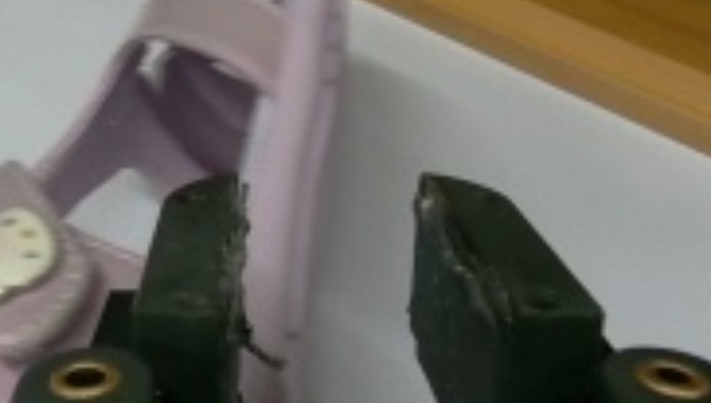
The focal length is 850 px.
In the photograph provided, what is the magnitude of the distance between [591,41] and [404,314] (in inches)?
4.28

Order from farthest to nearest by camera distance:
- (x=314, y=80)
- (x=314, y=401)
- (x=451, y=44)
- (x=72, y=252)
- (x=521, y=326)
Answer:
(x=451, y=44) > (x=314, y=401) > (x=314, y=80) > (x=72, y=252) > (x=521, y=326)

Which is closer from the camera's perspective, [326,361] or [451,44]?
[326,361]

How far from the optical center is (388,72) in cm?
25.3

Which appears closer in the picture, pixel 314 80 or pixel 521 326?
pixel 521 326

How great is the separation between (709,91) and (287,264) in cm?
15.8

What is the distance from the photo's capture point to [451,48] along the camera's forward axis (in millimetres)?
262

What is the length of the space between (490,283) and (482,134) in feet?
0.522

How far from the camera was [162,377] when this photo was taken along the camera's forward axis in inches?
2.96

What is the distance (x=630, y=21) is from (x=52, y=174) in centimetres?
18.5

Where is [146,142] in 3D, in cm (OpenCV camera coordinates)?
(-4.7, -1.3, 18.6)

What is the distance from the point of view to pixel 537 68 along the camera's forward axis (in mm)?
255

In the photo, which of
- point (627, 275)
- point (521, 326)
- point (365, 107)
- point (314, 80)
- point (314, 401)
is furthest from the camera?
point (365, 107)

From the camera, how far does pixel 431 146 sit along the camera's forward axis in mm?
234

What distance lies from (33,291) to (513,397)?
0.066 m

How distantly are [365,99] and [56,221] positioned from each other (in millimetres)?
138

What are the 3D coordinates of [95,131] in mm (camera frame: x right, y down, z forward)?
(-55, -15, 173)

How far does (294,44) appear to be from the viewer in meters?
0.153

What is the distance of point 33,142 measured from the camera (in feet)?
0.736

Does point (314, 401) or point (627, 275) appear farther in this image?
point (627, 275)

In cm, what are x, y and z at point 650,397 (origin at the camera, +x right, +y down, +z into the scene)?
(2.4, 1.6, 7.2)

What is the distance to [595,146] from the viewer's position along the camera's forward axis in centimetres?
23.9

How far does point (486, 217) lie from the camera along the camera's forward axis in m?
0.096
